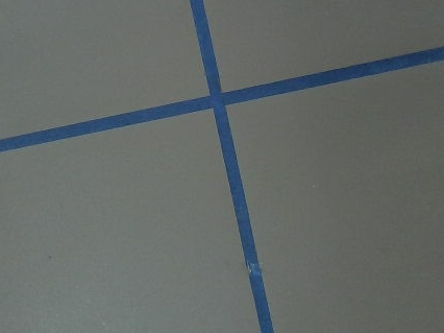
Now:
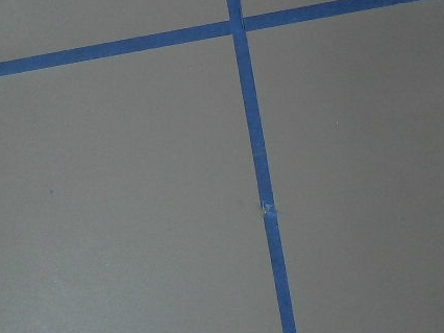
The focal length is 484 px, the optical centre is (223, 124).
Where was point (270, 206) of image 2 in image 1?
[255, 265]
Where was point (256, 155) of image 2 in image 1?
[240, 218]
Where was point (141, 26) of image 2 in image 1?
[128, 103]
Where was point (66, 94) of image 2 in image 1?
[60, 167]
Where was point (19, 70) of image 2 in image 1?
[16, 146]
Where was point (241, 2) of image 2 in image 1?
[219, 79]
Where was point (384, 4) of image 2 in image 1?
[351, 77]
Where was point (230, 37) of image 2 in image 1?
[211, 110]
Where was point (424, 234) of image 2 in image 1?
[400, 287]
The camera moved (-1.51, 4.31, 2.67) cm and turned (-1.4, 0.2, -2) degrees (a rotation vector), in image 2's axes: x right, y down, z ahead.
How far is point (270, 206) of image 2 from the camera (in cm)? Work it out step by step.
Same point in image 1: (255, 265)
Lens distortion: small
Without the rotation = (255, 265) rotated by (1.4, -0.2, 2) degrees = (248, 253)
Disparity in y = 253 - 206 = 47 px
Pixels from centre = 253 - 124 = 129 px
Depth = (focal length × move down - pixels from centre × move ahead) / disparity = (484 × 4.31 - 129 × 2.67) / 47 = (2086.04 - 344.43) / 47 = 1741.61 / 47 = 37.1 cm
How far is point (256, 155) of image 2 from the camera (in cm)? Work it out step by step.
Same point in image 1: (240, 218)
Lens distortion: small
Without the rotation = (240, 218) rotated by (1.4, -0.2, 2) degrees = (235, 206)
Disparity in y = 206 - 155 = 51 px
Pixels from centre = 206 - 124 = 82 px
Depth = (focal length × move down - pixels from centre × move ahead) / disparity = (484 × 4.31 - 82 × 2.67) / 51 = (2086.04 - 218.94) / 51 = 1867.1 / 51 = 36.6 cm
